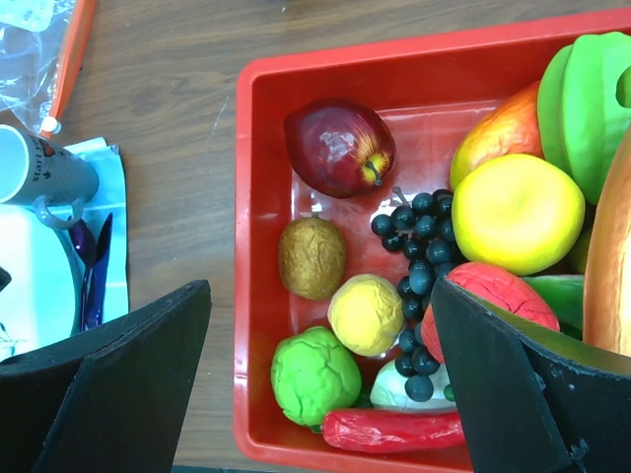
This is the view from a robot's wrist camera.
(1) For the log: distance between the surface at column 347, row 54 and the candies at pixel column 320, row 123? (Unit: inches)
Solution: not visible
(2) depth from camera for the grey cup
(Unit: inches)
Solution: roughly 13.2 in
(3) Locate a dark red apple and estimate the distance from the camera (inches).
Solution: column 340, row 148, 10.6 in
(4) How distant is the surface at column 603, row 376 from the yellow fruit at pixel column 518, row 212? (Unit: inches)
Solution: roughly 6.9 in
